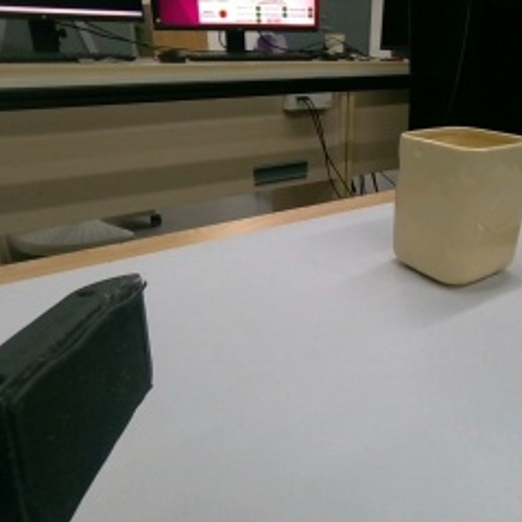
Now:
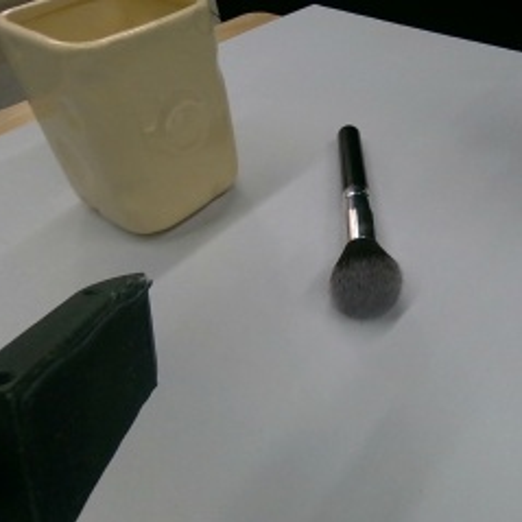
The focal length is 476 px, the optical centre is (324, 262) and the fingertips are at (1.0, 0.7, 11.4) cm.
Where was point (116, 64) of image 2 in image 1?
[490, 164]
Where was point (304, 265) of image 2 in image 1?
out of view
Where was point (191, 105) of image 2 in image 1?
[509, 201]
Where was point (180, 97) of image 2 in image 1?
[506, 193]
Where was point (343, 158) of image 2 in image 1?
out of view
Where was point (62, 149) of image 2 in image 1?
[410, 217]
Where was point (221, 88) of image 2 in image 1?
out of view
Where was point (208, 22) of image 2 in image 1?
out of view
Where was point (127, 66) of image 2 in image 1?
[492, 167]
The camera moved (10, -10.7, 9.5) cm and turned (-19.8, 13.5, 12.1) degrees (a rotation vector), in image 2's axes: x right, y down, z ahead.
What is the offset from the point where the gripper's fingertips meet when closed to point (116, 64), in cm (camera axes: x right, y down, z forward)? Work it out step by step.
In image 1: (490, 164)
Lens distortion: small
With the camera's turn undone = (490, 164) rotated by (19.8, -13.5, -12.1) degrees = (342, -44)
Disparity in x = 342 - 116 = 226 px
Pixels from centre = 342 - 324 = 18 px
Depth = (focal length * move right - pixels from centre * move ahead) / disparity = (476 * 10 - 18 * 9.5) / 226 = (4760 - 171) / 226 = 4589 / 226 = 20.3 cm
Right of the camera = (x - centre x) * depth / focal length = (116 - 324) * 20.3 / 476 = -8.9 cm
Down from the camera = (y - centre y) * depth / focal length = (64 - 262) * 20.3 / 476 = -8.4 cm
Offset = (right, down, depth) - fingertips = (-8.9, -8.4, 20.3) - (1.0, 0.7, 11.4) = (-9.9, -9.1, 8.9) cm
Would the fingertips close on that exact spot? no
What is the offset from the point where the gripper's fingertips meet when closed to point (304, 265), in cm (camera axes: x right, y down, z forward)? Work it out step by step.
In image 1: out of view, so can't triangulate
Depth: about 25.5 cm
Right of the camera = (x - centre x) * depth / focal length = (304 - 324) * 25.5 / 476 = -1.1 cm
Down from the camera = (y - centre y) * depth / focal length = (265 - 262) * 25.5 / 476 = 0.2 cm
Offset = (right, down, depth) - fingertips = (-1.1, 0.2, 25.5) - (1.0, 0.7, 11.4) = (-2.1, -0.5, 14.1) cm
Would the fingertips close on that exact spot? no
